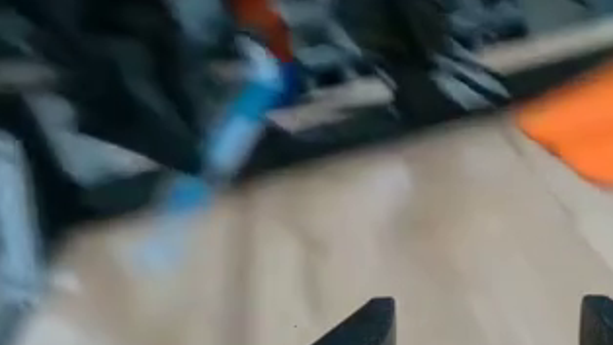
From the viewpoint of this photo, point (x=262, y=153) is 638 millimetres away.
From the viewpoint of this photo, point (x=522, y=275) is 398 millimetres away.
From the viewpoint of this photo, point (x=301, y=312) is 436 millimetres away.
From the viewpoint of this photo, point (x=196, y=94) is 365 millimetres away.
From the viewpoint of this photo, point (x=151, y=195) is 653 millimetres away.
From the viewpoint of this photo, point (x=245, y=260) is 521 millimetres away.
